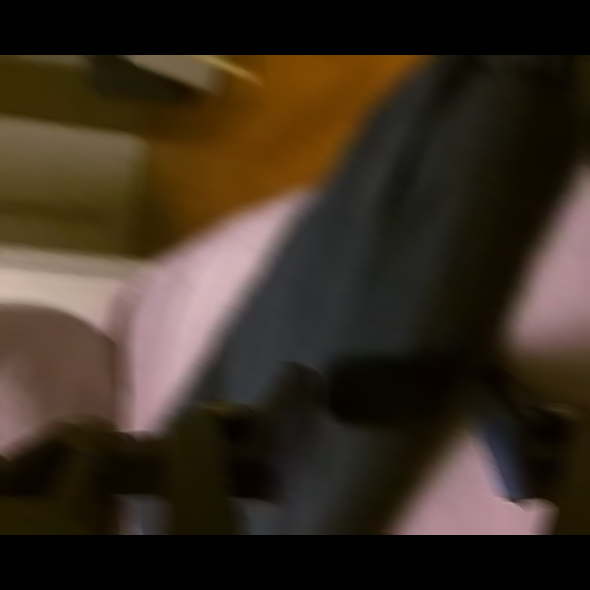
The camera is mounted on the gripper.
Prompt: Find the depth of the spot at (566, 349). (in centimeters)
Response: 12.6 centimetres

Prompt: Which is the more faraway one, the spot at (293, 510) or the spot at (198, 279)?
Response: the spot at (198, 279)

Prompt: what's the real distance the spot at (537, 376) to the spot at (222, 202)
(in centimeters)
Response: 201.6 centimetres

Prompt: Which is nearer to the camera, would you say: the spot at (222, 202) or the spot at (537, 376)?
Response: the spot at (537, 376)

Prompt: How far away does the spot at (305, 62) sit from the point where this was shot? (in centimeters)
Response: 157.0 centimetres

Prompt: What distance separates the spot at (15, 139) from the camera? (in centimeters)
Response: 344.5 centimetres

